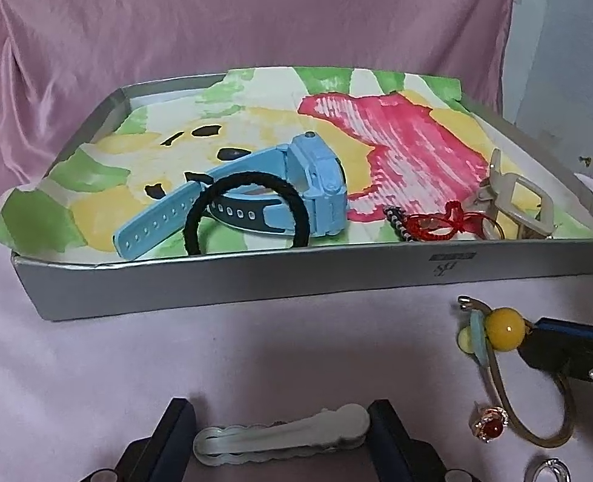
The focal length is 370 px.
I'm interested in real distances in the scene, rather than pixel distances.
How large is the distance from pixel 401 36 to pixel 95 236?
0.975m

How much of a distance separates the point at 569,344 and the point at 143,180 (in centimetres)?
24.3

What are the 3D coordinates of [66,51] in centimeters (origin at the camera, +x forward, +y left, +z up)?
(64.8, 49.6, 45.8)

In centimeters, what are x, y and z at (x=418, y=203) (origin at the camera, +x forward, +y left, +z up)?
(21.8, -7.4, 2.4)

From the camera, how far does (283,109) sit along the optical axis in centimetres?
31.1

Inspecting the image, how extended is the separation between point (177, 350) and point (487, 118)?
34.8cm

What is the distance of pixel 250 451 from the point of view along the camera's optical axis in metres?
0.100

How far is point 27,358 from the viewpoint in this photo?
4.77 inches

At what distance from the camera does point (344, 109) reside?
0.318m

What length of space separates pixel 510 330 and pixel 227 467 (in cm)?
11.7

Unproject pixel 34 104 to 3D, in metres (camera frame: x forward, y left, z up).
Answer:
(0.625, 0.549, 0.329)

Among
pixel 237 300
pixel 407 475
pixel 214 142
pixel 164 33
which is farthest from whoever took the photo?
pixel 164 33

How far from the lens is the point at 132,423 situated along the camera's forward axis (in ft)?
0.353

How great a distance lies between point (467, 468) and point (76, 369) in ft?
0.498

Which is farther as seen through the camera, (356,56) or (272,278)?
(356,56)

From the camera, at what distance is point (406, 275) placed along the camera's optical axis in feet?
0.506

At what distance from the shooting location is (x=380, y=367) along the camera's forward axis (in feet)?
0.436

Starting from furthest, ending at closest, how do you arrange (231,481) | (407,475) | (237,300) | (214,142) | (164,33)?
(164,33)
(214,142)
(237,300)
(231,481)
(407,475)

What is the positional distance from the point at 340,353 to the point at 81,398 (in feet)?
0.330

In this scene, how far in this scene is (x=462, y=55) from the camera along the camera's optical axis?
0.931m

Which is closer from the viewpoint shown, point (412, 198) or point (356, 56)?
point (412, 198)

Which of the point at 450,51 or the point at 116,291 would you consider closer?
the point at 116,291

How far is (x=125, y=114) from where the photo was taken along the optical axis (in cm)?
29.3
